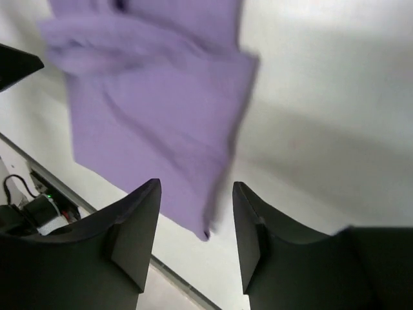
Depth to the lavender cloth at (155, 116), please.
A: 130 mm B: 245 mm C: 69 mm
B

From the camera, how far is point (92, 277)?
A: 121 mm B: 32 mm C: 62 mm D: 17 mm
C

Measured from the camera, is point (385, 70) farther than point (139, 289)?
A: Yes B: No
A

In this picture, how far from the camera is point (213, 223)?
A: 271 mm B: 103 mm C: 167 mm D: 63 mm
A

